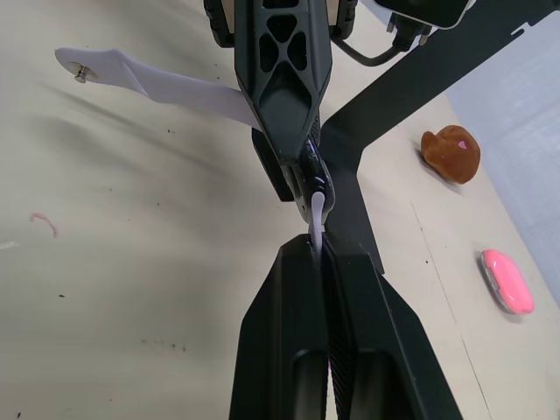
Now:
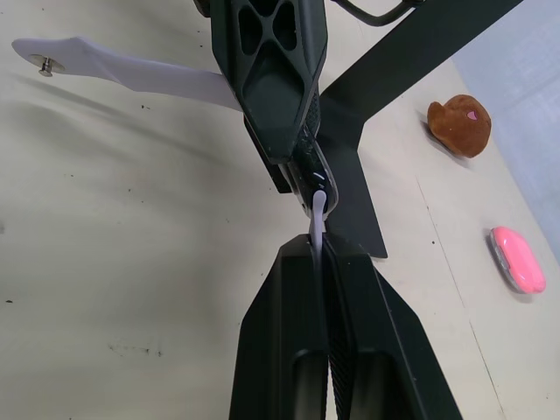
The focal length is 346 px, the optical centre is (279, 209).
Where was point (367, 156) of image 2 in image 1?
[366, 179]
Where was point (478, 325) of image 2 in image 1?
[468, 340]
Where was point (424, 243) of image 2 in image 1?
[418, 262]
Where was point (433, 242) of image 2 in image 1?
[427, 262]
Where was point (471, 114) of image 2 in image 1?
[461, 143]
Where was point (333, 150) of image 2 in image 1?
[334, 172]
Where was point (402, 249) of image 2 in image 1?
[397, 267]
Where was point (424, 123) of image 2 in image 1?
[418, 151]
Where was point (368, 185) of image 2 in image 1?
[365, 206]
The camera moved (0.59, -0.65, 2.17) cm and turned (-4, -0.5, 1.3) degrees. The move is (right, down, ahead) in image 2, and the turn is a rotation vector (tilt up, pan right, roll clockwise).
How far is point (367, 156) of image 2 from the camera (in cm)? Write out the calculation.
Match in image 1: (366, 179)
Lens distortion: small
Without the rotation = (366, 179) rotated by (4, 0.5, -1.3) degrees = (369, 152)
Shift in y = 152 − 156 = -4 px, too small to triangulate
Depth ≈ 30.3 cm
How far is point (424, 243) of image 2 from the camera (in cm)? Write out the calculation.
Match in image 1: (418, 262)
Lens distortion: small
Without the rotation = (418, 262) rotated by (4, 0.5, -1.3) degrees = (421, 234)
Shift in y = 234 − 243 = -9 px, too small to triangulate
Depth ≈ 29.4 cm
